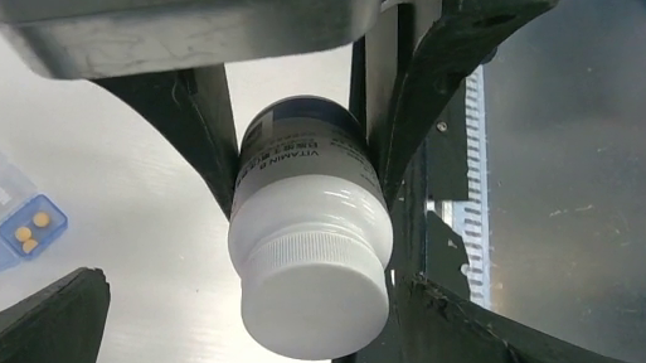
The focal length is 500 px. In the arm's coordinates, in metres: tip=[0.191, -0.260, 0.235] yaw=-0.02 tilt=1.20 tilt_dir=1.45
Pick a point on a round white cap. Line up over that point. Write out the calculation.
Round white cap: pixel (315, 300)
Where the gripper would land: (250, 281)
Gap right in the image ≈ 0.011 m
Gap up in the image ≈ -0.009 m
Image right, in the arm's axes = (cos(yaw), sin(yaw)) = (cos(-0.02), sin(-0.02)) = (1.000, -0.020)
Image up, in the arm's axes = (-sin(yaw), cos(yaw)) = (0.020, 1.000)
Move = gap right · image right + gap up · image up = 0.011 · (1.000, -0.020) + (-0.009) · (0.020, 1.000) = (0.011, -0.009) m
Target = tip + move = (0.191, -0.260) + (0.011, -0.009) = (0.202, -0.269) m
Length of the move = √(0.011² + (-0.009)²) = 0.014 m
Lined up before moving (within 0.02 m)? 0.014 < 0.02, so yes
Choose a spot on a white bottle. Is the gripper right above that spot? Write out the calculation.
White bottle: pixel (309, 223)
Where the gripper would land: (250, 281)
Gap right in the image ≈ 0.010 m
Gap up in the image ≈ 0.010 m
Image right, in the arm's axes = (cos(yaw), sin(yaw)) = (cos(-0.02), sin(-0.02)) = (1.000, -0.020)
Image up, in the arm's axes = (-sin(yaw), cos(yaw)) = (0.020, 1.000)
Move = gap right · image right + gap up · image up = 0.010 · (1.000, -0.020) + 0.010 · (0.020, 1.000) = (0.010, 0.010) m
Target = tip + move = (0.191, -0.260) + (0.010, 0.010) = (0.201, -0.250) m
Length of the move = √(0.010² + 0.010²) = 0.014 m
Lined up (within 0.02 m)? 0.014 < 0.02, so yes
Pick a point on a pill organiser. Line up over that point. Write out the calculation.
Pill organiser: pixel (22, 218)
Where the gripper would land: (250, 281)
Gap right in the image ≈ -0.111 m
Gap up in the image ≈ 0.076 m
Image right, in the arm's axes = (cos(yaw), sin(yaw)) = (cos(-0.02), sin(-0.02)) = (1.000, -0.020)
Image up, in the arm's axes = (-sin(yaw), cos(yaw)) = (0.020, 1.000)
Move = gap right · image right + gap up · image up = -0.111 · (1.000, -0.020) + 0.076 · (0.020, 1.000) = (-0.109, 0.078) m
Target = tip + move = (0.191, -0.260) + (-0.109, 0.078) = (0.082, -0.182) m
Length of the move = √((-0.109)² + 0.078²) = 0.134 m
Lined up before moving (within 0.02 m)? 0.134 ≥ 0.02, so no
